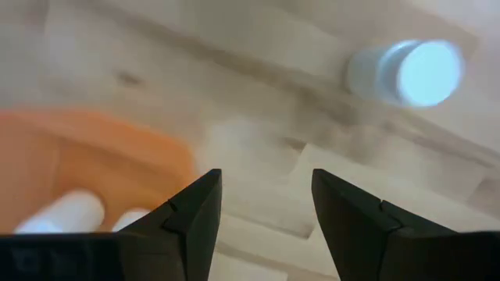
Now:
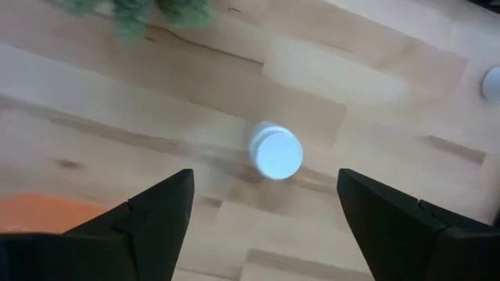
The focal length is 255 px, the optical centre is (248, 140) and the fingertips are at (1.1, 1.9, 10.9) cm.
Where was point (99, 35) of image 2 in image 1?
out of view
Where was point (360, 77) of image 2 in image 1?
out of view
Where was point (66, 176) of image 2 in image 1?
[124, 94]
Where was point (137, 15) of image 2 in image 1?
out of view
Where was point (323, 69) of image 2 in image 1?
out of view
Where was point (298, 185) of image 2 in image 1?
[399, 135]
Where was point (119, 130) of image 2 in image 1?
[190, 39]
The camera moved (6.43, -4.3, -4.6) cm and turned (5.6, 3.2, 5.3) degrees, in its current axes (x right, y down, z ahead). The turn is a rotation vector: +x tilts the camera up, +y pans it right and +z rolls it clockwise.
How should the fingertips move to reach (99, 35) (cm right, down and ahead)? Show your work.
Match in image 1: out of view, so can't triangulate
Depth by eye ≈ 22.9 cm
Right of the camera = (x − centre x) × depth ÷ focal length = (99 − 248) × 22.9 ÷ 255 = -13.4 cm
Down from the camera = (y − centre y) × depth ÷ focal length = (35 − 140) × 22.9 ÷ 255 = -9.4 cm
Offset = (right, down, depth) − fingertips = (-13.4, -9.4, 22.9) − (1.1, 1.9, 10.9) = (-14.5, -11.3, 12.0) cm
Would closing now pinch that exact spot? no
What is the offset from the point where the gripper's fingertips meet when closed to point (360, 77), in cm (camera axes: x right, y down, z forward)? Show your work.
Match in image 1: out of view, so can't triangulate
Depth by eye ≈ 25.9 cm
Right of the camera = (x − centre x) × depth ÷ focal length = (360 − 248) × 25.9 ÷ 255 = 11.4 cm
Down from the camera = (y − centre y) × depth ÷ focal length = (77 − 140) × 25.9 ÷ 255 = -6.4 cm
Offset = (right, down, depth) − fingertips = (11.4, -6.4, 25.9) − (1.1, 1.9, 10.9) = (10.3, -8.3, 15.0) cm
Would closing now pinch that exact spot? no
